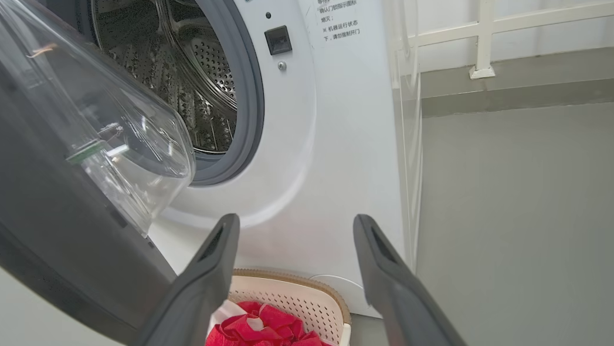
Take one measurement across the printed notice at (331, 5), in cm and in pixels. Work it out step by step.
Physical size ~ 3.2 cm
Opposite edges: (316, 7), (357, 3)
Size in pixels = sqrt((357 - 316)**2 + (7 - 3)**2) = 41 px
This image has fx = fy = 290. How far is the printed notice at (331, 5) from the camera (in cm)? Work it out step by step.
Distance from the camera = focal length * physical size / size in pixels = 290 * 3.2 / 41 = 22.6 cm
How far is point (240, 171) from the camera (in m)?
0.42
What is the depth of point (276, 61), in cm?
29.3
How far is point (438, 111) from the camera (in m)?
1.04
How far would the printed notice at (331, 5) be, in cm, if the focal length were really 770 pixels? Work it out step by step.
Distance from the camera = focal length * physical size / size in pixels = 770 * 3.2 / 41 = 60.1 cm
